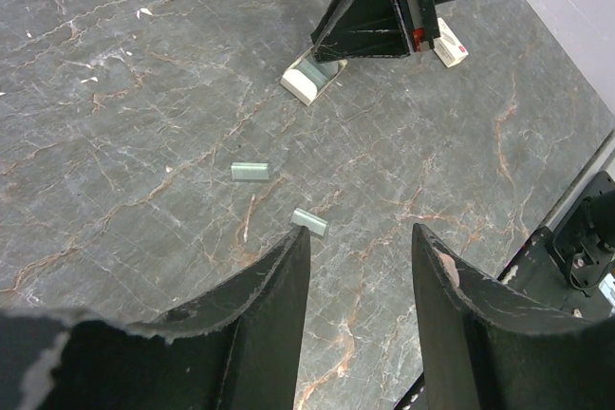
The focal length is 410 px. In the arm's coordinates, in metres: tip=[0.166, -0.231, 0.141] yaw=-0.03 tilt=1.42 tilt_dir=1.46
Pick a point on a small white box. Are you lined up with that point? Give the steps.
Small white box: pixel (452, 53)
Where the gripper would land if lowered vertically: (255, 309)
Offset right in the image ≈ 0.179 m
Offset up in the image ≈ 0.293 m
Image right, in the arm's axes = (cos(yaw), sin(yaw)) = (cos(-0.03), sin(-0.03)) = (1.000, -0.030)
Image up, in the arm's axes = (-sin(yaw), cos(yaw)) = (0.030, 1.000)
Move = offset right × image right + offset up × image up = 0.179 × (1.000, -0.030) + 0.293 × (0.030, 1.000) = (0.188, 0.288) m
New position = tip + move = (0.166, -0.231) + (0.188, 0.288) = (0.354, 0.057) m
Length of the move = √(0.188² + 0.288²) = 0.344 m
Lined up (within 0.02 m)? 0.344 ≥ 0.02, so no
